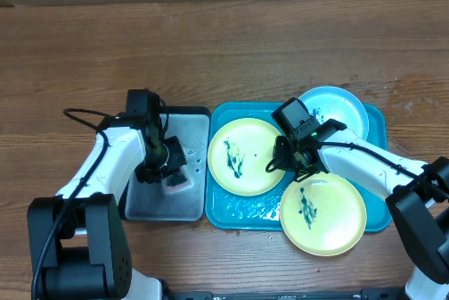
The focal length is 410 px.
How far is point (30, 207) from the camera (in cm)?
44.9
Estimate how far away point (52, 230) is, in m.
0.45
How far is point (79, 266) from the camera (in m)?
0.45
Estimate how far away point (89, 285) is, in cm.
44.9
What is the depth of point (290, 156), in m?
0.80
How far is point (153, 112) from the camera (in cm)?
73.9
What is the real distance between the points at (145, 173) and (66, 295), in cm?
36.7
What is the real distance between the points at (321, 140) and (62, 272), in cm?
39.8
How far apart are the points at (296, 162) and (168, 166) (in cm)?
25.1
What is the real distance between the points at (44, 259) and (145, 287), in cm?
21.9
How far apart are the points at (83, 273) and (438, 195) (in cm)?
43.4
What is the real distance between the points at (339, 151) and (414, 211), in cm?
16.5
